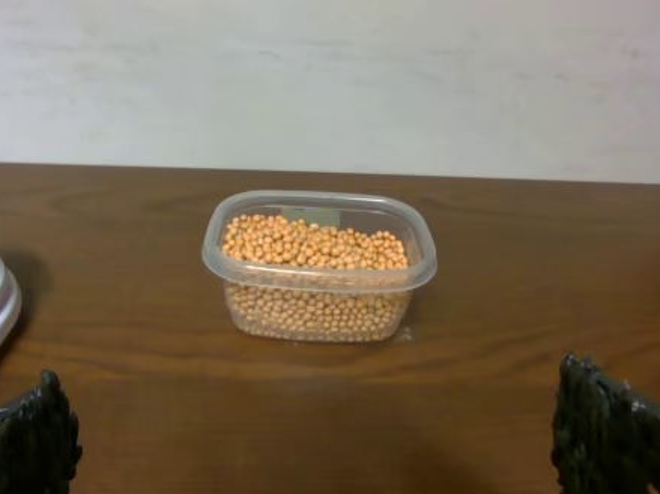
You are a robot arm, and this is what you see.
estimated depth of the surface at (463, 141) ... 615 millimeters
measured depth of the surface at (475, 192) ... 602 millimeters
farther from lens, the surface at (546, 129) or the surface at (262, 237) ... the surface at (546, 129)
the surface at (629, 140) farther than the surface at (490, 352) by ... 270 millimeters
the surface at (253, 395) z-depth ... 307 millimeters
